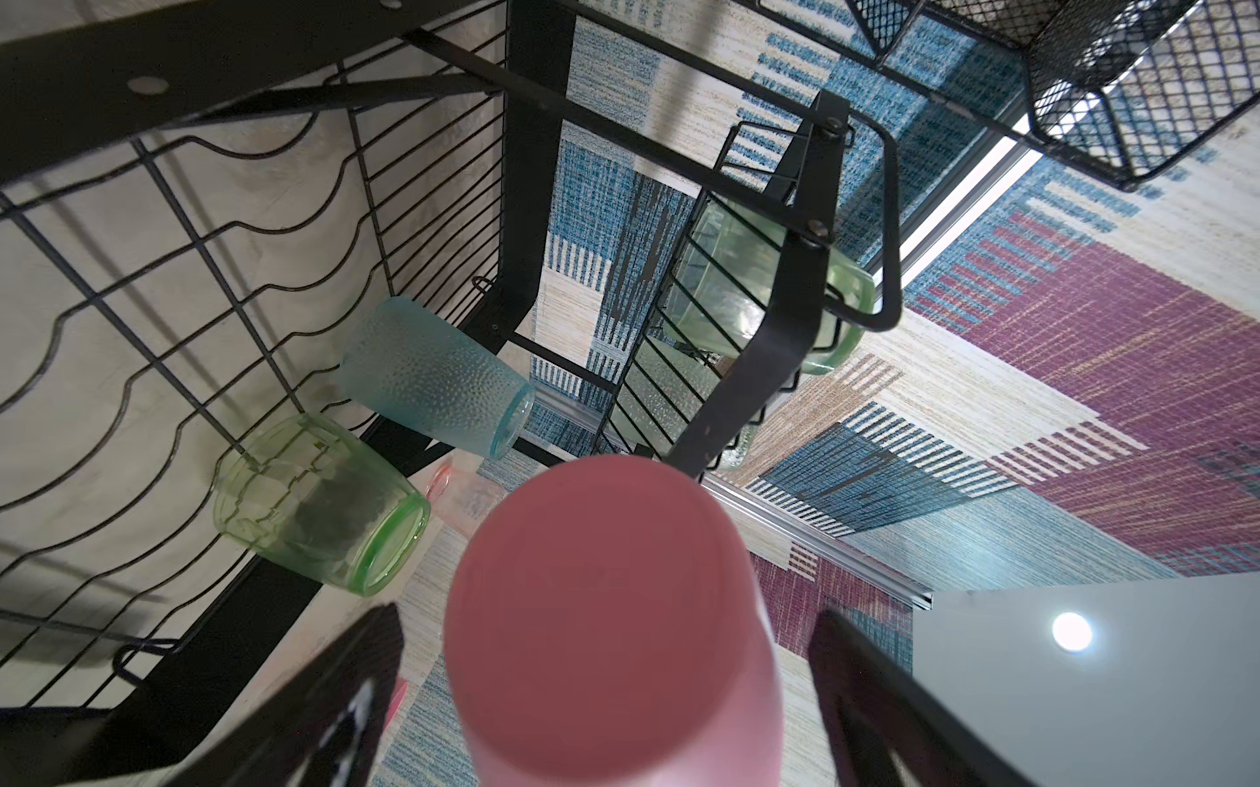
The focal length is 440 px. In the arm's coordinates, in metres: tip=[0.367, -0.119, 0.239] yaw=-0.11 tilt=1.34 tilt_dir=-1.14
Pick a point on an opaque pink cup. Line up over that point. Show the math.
Opaque pink cup: pixel (614, 673)
Going straight down, the gripper lands at: (601, 635)
Gap right in the picture ≈ 0.001 m
Gap up in the picture ≈ 0.016 m (as if seen from straight overhead; perspective puts the point's pixel below the landing spot)
Picture right, in the arm's axes = (cos(yaw), sin(yaw)) = (cos(-0.11), sin(-0.11)) = (0.994, -0.110)
Picture up, in the arm's axes = (-sin(yaw), cos(yaw)) = (0.110, 0.994)
Move = gap right · picture right + gap up · picture up = 0.001 · (0.994, -0.110) + 0.016 · (0.110, 0.994) = (0.003, 0.016) m
Goal = tip + move = (0.367, -0.119) + (0.003, 0.016) = (0.370, -0.103) m
Distance to move = √(0.003² + 0.016²) = 0.016 m
Lined up before moving (within 0.02 m)? 0.016 < 0.02, so yes
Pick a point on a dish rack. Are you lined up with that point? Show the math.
Dish rack: pixel (220, 208)
Going straight down, the gripper lands at: (601, 635)
Gap right in the picture ≈ 0.052 m (as if seen from straight overhead; perspective puts the point's pixel left of the landing spot)
Gap up in the picture ≈ -0.078 m (as if seen from straight overhead; perspective puts the point's pixel above the landing spot)
Picture right, in the arm's axes = (cos(yaw), sin(yaw)) = (cos(-0.11), sin(-0.11)) = (0.994, -0.110)
Picture up, in the arm's axes = (-sin(yaw), cos(yaw)) = (0.110, 0.994)
Move = gap right · picture right + gap up · picture up = 0.052 · (0.994, -0.110) + (-0.078) · (0.110, 0.994) = (0.043, -0.083) m
Goal = tip + move = (0.367, -0.119) + (0.043, -0.083) = (0.410, -0.202) m
Distance to move = √(0.043² + (-0.083)²) = 0.093 m
Lined up (within 0.02 m)? 0.093 ≥ 0.02, so no
